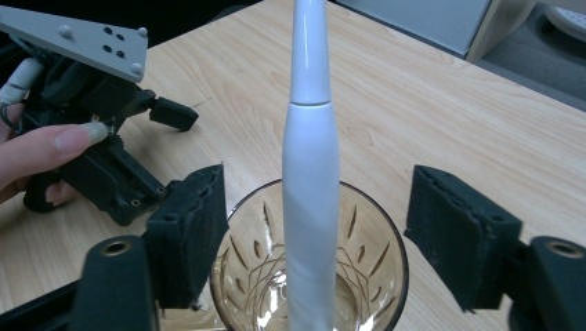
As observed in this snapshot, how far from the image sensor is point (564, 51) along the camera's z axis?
4.294ft

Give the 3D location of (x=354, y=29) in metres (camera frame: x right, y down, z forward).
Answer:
(0.085, -0.185, 0.408)

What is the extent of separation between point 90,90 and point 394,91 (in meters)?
0.28

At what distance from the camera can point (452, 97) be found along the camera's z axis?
320mm

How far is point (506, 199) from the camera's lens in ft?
0.80

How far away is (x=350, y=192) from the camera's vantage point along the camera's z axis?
13.7 cm

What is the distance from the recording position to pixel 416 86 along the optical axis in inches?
13.10

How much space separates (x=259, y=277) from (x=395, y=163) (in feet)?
0.53

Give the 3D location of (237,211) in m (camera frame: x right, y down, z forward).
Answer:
(-0.024, 0.020, 0.132)

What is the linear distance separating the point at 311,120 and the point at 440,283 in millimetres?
171

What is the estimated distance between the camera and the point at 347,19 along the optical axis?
0.42 m

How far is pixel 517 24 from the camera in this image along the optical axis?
1384 mm

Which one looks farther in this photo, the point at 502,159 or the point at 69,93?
the point at 502,159

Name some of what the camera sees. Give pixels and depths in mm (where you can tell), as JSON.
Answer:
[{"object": "white toothbrush", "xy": [311, 171], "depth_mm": 98}, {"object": "cut-glass tumbler", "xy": [391, 269]}]

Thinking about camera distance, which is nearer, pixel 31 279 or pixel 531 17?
pixel 31 279

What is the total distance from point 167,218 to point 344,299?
15.5cm

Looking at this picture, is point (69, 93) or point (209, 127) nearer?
point (69, 93)

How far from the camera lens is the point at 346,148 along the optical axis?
11.14 inches
